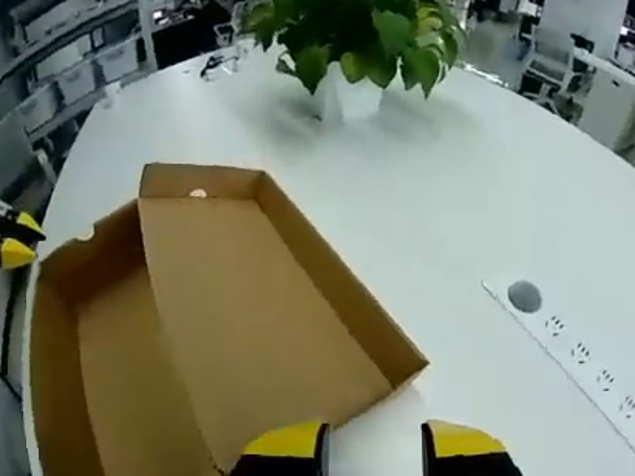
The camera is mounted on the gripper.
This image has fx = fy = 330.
distance point column 268, row 136 to the open shoe box at column 187, row 334: 44.2 cm
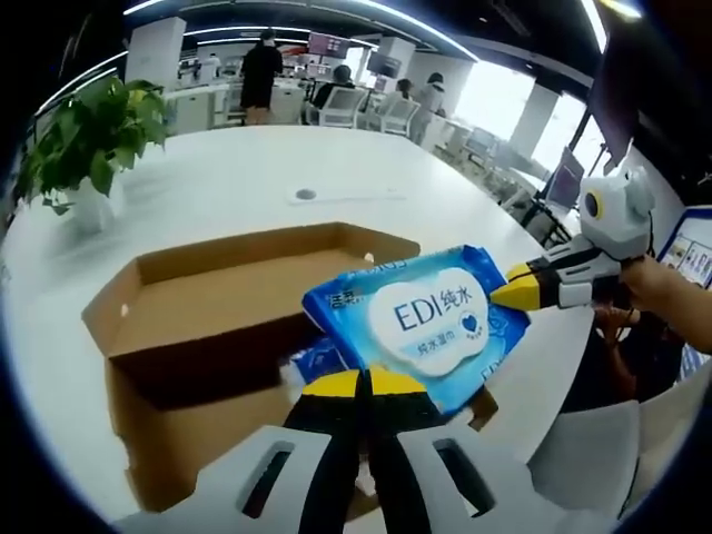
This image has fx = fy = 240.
distance the open brown cardboard box at column 200, row 296 to point column 383, row 207: 39.5 cm
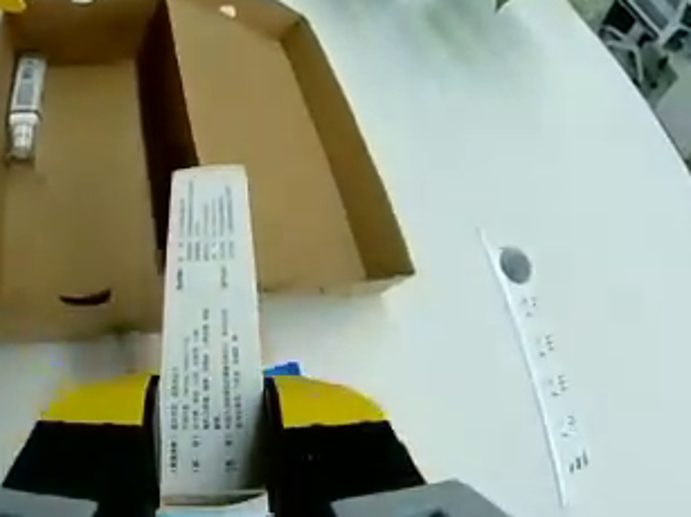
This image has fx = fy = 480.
distance the white rectangular carton at column 212, row 313 to the box at column 86, row 178: 29.1 cm
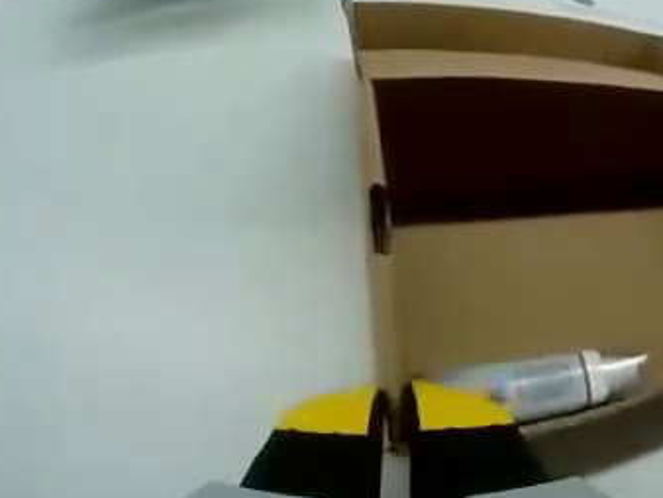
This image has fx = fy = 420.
distance the spray bottle at column 548, row 379 to point column 230, row 428: 15.4 cm
